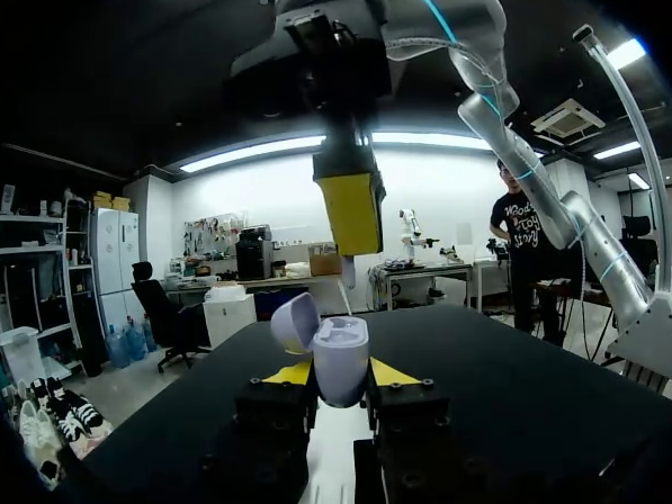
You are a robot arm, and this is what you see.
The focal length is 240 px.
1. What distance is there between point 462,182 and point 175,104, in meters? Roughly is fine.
4.4m
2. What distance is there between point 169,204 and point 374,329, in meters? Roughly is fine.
4.2m
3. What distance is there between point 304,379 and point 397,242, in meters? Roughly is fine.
3.2m
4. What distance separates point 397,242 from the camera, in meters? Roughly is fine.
3.1m
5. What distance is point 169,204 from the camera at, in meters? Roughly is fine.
3.3m
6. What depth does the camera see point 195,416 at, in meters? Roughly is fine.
0.2m
